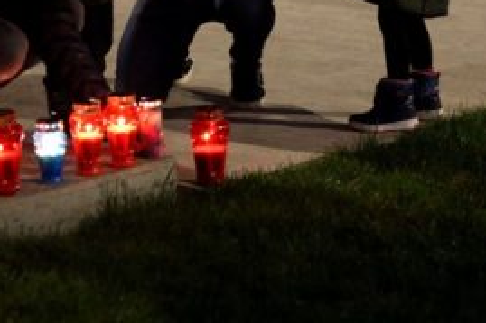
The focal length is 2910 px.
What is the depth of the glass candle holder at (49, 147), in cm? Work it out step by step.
Endpoints: (49, 118), (49, 184)
Actual size ≈ 18.1 cm
Size in pixels = 184 - 118 = 66 px
Depth = focal length × actual size / size in pixels = 2910 × 18.1 / 66 = 798.0 cm
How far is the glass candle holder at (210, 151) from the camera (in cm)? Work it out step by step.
Endpoints: (210, 107), (210, 186)
Actual size ≈ 22.4 cm
Size in pixels = 186 - 107 = 79 px
Depth = focal length × actual size / size in pixels = 2910 × 22.4 / 79 = 825.1 cm
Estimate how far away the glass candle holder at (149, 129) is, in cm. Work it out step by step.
Endpoints: (149, 99), (151, 159)
Actual size ≈ 16.9 cm
Size in pixels = √((151 - 149)² + (159 - 99)²) = 60 px
Depth = focal length × actual size / size in pixels = 2910 × 16.9 / 60 = 819.6 cm
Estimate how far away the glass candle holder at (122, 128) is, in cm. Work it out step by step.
Endpoints: (119, 95), (122, 169)
Actual size ≈ 20.7 cm
Size in pixels = √((122 - 119)² + (169 - 95)²) = 74 px
Depth = focal length × actual size / size in pixels = 2910 × 20.7 / 74 = 814.0 cm
